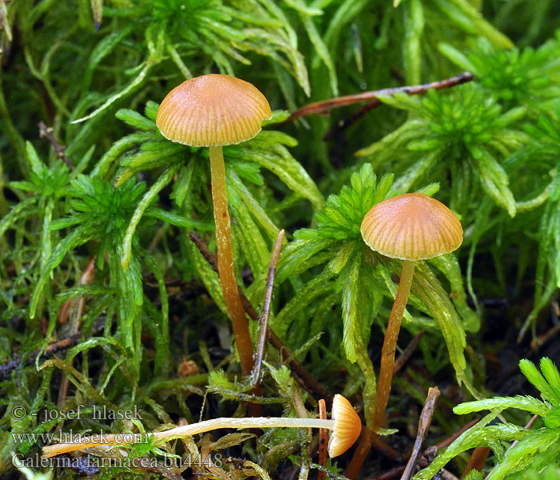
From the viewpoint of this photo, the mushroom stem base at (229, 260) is 10 cm away.
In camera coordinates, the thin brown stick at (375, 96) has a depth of 13 cm.
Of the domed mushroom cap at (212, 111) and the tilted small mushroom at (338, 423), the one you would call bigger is the tilted small mushroom.
